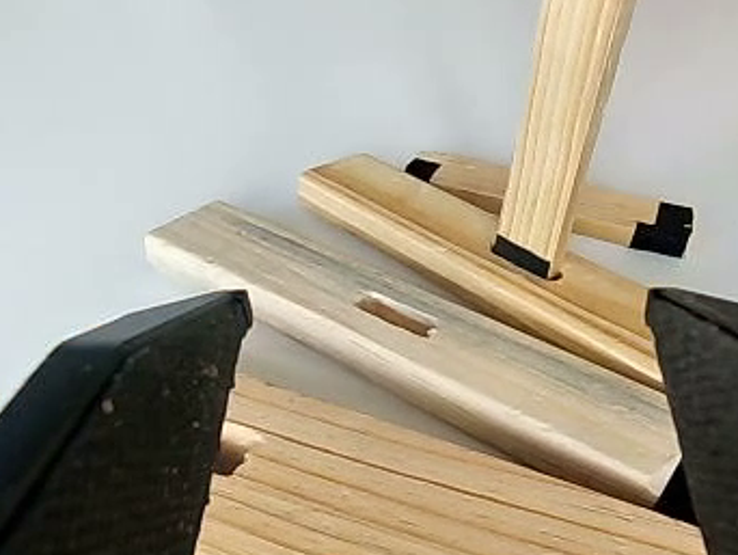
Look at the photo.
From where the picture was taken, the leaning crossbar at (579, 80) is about 0.195 m away.
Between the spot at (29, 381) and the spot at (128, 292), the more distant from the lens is the spot at (128, 292).
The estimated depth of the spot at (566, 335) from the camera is 0.218 m.
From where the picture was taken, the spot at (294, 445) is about 0.186 m away.
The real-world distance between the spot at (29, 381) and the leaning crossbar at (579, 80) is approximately 0.174 m.
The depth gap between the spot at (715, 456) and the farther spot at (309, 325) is 0.153 m.
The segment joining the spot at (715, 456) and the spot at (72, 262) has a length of 0.273 m.
